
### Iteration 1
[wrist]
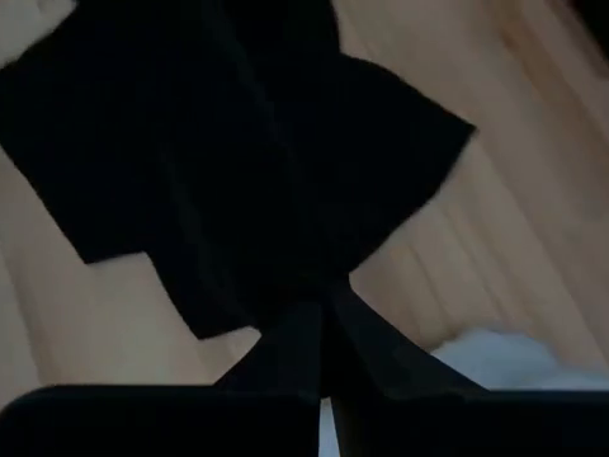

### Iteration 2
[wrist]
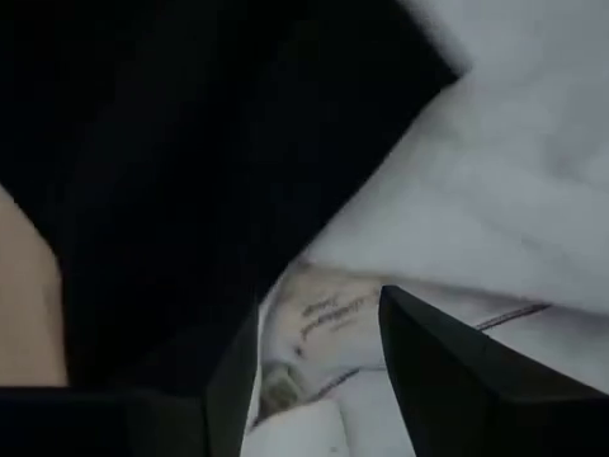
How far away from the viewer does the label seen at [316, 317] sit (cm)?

22.8 cm

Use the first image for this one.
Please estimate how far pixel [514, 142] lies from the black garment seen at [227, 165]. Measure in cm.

23.2 cm

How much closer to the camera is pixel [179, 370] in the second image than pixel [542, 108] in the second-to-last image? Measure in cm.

28.7 cm

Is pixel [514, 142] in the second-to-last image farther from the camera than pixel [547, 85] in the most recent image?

Yep

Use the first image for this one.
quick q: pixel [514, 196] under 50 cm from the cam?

Yep

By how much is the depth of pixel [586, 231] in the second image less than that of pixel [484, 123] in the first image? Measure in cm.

14.3 cm

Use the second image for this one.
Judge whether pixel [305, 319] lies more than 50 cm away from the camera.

Nope

